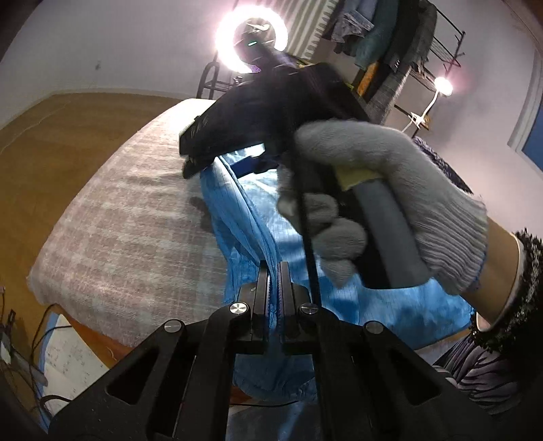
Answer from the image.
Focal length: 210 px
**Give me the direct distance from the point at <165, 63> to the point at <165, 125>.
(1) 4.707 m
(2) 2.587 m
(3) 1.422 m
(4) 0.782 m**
3

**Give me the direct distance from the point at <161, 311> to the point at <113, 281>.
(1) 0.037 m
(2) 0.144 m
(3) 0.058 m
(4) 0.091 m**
3

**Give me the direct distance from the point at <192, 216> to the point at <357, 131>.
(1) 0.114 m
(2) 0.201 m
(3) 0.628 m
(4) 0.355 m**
2

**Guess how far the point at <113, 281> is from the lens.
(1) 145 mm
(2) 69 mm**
1

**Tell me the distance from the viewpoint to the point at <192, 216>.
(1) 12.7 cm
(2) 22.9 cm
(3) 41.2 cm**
2

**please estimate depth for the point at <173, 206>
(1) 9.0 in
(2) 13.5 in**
1

